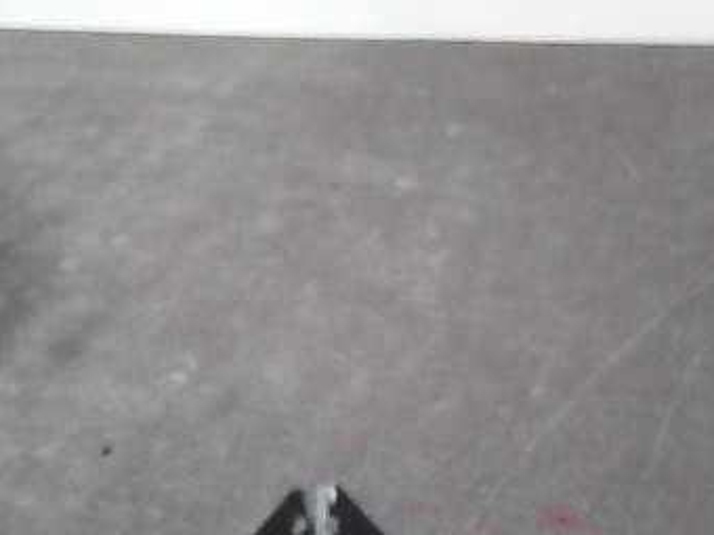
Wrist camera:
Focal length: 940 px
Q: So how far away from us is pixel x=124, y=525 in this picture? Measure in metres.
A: ~0.299m
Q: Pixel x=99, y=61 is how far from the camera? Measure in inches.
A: ~29.2in
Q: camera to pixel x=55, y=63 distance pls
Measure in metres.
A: ~0.739m
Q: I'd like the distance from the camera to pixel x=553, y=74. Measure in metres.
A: ~0.680m
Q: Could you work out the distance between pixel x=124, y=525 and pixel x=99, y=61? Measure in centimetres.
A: ~52.0cm
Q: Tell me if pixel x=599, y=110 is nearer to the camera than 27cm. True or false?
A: false
